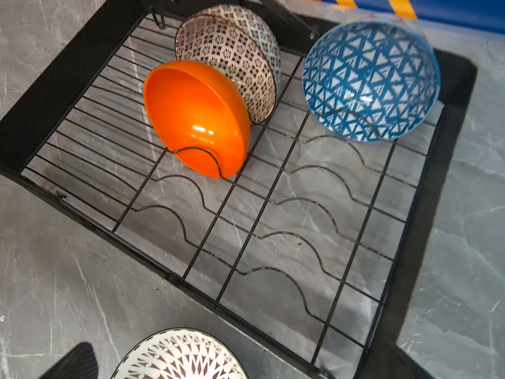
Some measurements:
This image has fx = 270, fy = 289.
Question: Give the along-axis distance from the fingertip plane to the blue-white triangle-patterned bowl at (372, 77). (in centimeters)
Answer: 24.4 cm

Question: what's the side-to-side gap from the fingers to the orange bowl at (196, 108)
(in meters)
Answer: left 0.040 m

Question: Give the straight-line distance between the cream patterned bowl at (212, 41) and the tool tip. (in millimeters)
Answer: 230 mm

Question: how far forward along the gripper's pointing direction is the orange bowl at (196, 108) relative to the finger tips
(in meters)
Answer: 0.222 m

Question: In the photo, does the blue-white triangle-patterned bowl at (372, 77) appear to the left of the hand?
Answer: nope

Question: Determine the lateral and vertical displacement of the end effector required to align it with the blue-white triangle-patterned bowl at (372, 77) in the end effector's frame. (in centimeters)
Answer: right 14.2 cm / up 6.5 cm

